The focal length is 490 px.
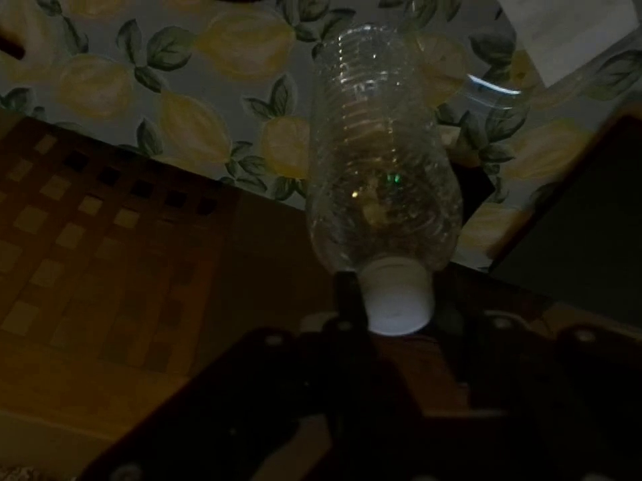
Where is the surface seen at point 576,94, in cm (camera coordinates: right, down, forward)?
(23.4, -13.4, 45.8)

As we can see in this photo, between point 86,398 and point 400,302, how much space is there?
54.0cm

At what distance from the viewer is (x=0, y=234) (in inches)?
25.31

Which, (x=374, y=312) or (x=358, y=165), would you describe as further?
(x=358, y=165)

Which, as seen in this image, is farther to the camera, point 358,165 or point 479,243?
point 479,243

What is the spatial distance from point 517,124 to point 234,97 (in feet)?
0.914

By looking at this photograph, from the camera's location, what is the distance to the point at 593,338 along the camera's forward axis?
0.391 ft

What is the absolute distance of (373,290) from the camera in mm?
162

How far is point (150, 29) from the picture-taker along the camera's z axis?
449mm

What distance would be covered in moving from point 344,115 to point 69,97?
0.404 meters

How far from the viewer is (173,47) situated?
0.459 m

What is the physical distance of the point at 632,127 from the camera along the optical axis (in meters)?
0.463

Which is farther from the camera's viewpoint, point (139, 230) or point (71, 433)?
point (139, 230)

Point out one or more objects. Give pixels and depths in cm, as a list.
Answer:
- bottle (384, 173): 18.9 cm

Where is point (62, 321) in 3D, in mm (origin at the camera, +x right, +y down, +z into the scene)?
(-330, 104, 619)

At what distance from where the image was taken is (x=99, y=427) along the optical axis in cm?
55.9

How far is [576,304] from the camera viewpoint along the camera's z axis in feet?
2.052

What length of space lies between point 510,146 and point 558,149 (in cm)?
4.7
